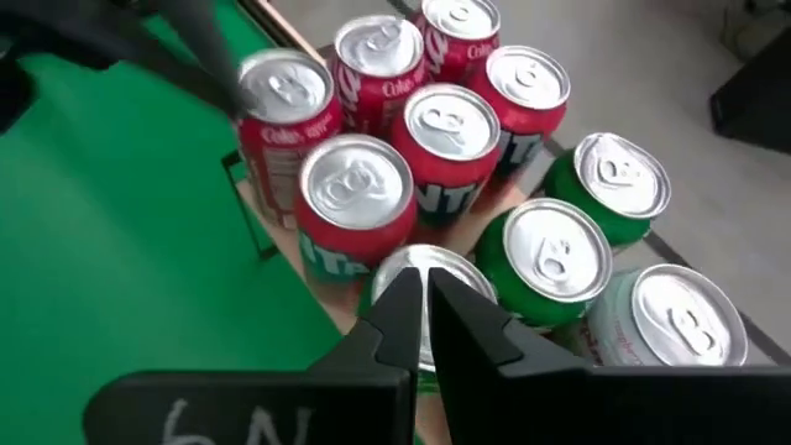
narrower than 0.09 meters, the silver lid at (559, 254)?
Yes
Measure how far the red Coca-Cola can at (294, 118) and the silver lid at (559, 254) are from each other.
Approximately 0.146 meters
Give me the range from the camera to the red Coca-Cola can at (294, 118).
Approximately 0.206 meters
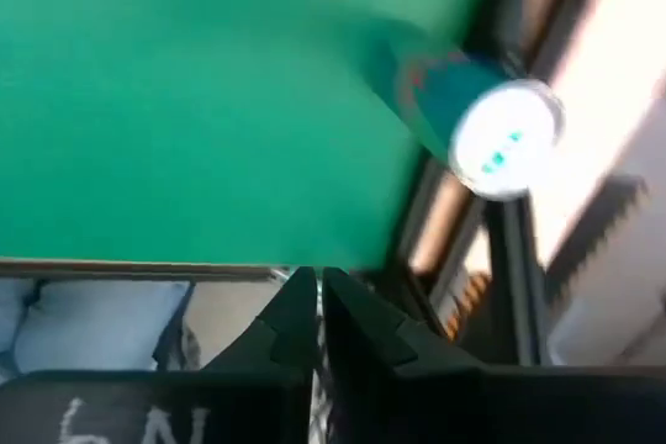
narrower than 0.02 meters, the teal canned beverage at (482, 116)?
No
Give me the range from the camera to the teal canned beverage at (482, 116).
Approximately 0.168 meters
